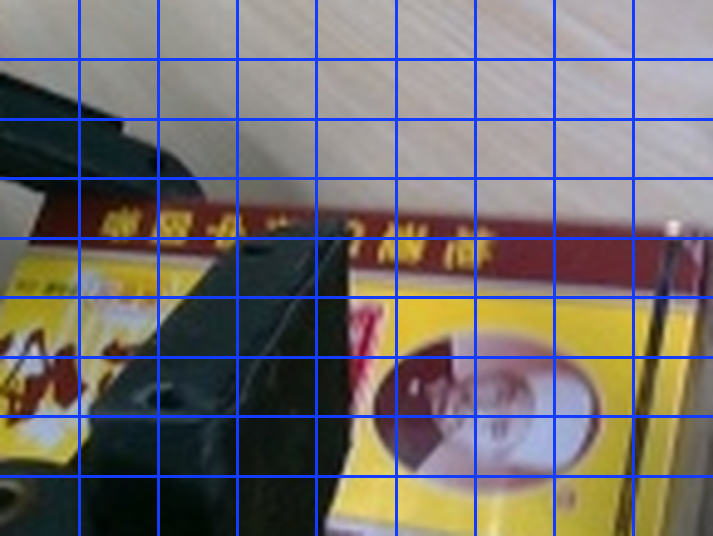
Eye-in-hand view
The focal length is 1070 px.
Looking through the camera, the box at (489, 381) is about 14.9cm away.
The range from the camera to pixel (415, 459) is 15.0cm.
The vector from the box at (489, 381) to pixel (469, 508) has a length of 1.7cm.
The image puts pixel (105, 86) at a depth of 26.4cm.
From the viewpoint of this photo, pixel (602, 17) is 21.2cm away.
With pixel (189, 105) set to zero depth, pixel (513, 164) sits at -4.6cm.
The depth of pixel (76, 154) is 18.7cm.
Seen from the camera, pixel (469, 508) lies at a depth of 14.5cm.
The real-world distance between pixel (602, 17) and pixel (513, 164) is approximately 3.8cm.
